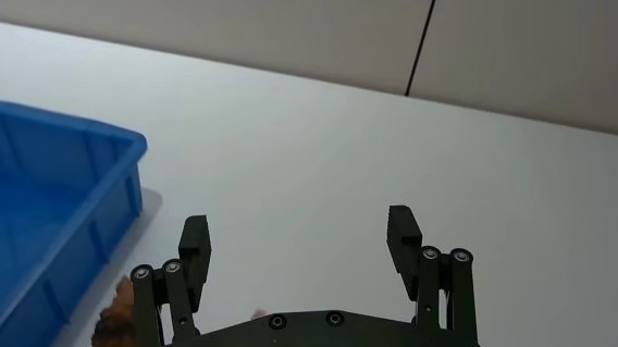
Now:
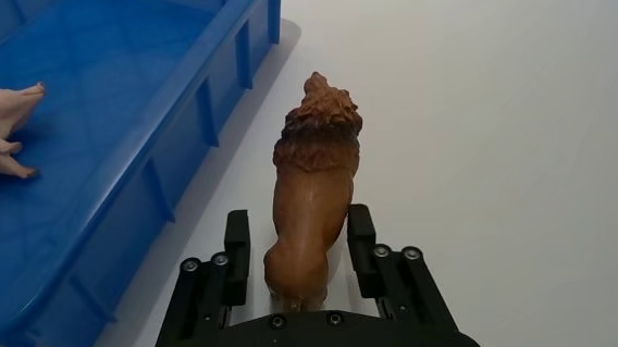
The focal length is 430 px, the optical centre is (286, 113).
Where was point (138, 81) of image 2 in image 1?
[13, 264]
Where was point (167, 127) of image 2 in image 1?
[0, 339]
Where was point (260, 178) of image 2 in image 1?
out of view
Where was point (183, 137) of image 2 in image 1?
[28, 331]
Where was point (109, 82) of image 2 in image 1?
out of view
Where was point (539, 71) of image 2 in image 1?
[351, 224]
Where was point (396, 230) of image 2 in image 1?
out of view
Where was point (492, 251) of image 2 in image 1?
out of view
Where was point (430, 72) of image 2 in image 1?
[263, 233]
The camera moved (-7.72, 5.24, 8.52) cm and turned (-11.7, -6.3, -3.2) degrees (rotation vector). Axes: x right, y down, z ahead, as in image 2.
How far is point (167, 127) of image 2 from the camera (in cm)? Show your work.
Same point in image 1: (0, 339)
Lens distortion: small
With the camera's turn undone = (0, 339) rotated by (11.7, 6.3, 3.2) degrees = (73, 214)
Parallax in x = 73 − 167 = -94 px
Pixels from centre = 73 − 286 = -213 px
Depth = (focal length × move right − pixels from centre × move ahead) / parallax = (430 × (-7.72) − (-213) × 8.52) / (-94) = (-3319.6 − (-1814.76)) / (-94) = -1504.84 / (-94) = 16.0 cm
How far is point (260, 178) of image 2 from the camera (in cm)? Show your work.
Same point in image 1: out of view, so can't triangulate
Depth ≈ 22.0 cm
